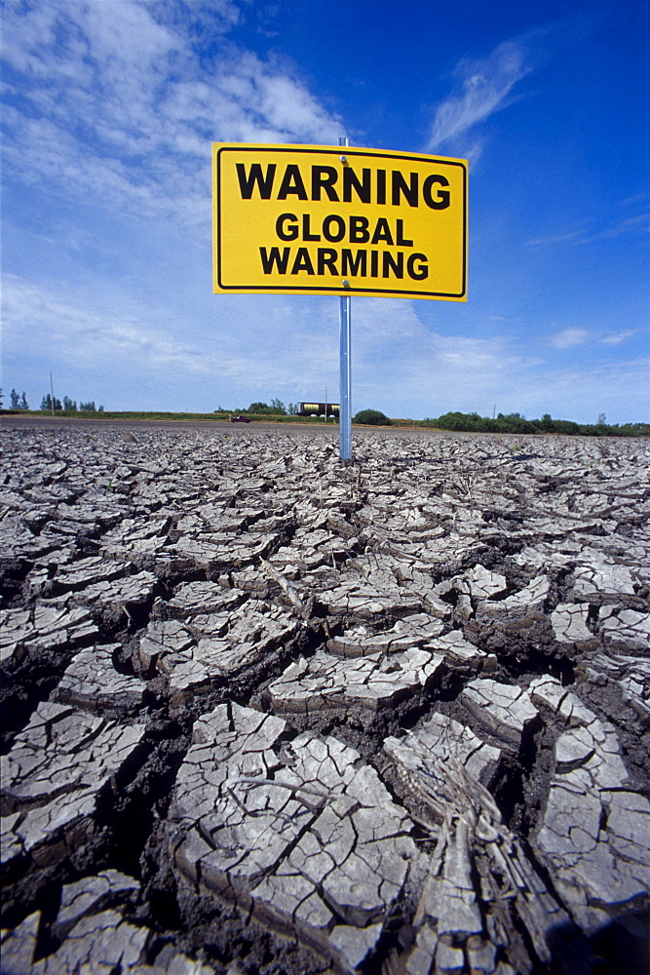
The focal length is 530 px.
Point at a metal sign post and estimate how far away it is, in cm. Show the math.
Location: (344, 361)
Opposite edges: (344, 136), (347, 457)
Size in the image = sqrt((347 - 344)^2 + (457 - 136)^2) = 321 px
Physical size: about 77.0 cm
Depth = focal length * physical size / size in the image = 530 * 77.0 / 321 = 127.1 cm
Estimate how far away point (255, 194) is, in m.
1.213
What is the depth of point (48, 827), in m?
0.396
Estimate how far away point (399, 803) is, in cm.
41.1
